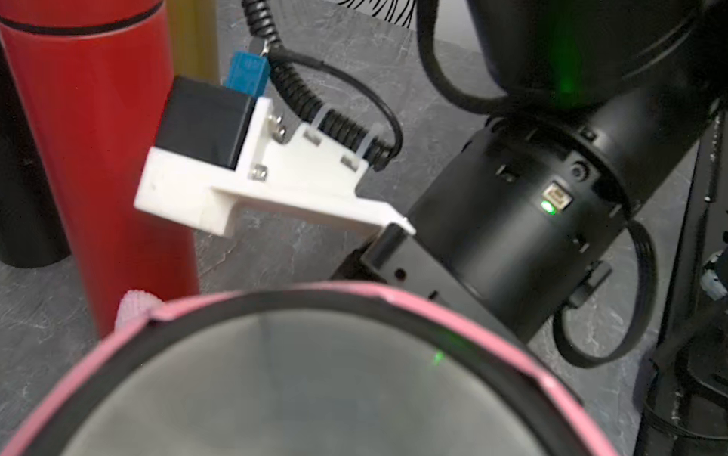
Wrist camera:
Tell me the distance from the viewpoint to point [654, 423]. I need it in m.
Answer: About 0.320 m.
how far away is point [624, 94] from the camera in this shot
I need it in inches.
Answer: Looks like 6.3 in.
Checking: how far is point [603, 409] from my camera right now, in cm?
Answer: I'd estimate 32.4 cm.
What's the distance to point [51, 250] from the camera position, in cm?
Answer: Somewhere near 32.5 cm.
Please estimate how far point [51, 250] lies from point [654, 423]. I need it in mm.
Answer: approx 394 mm
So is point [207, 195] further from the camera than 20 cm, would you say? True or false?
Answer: false
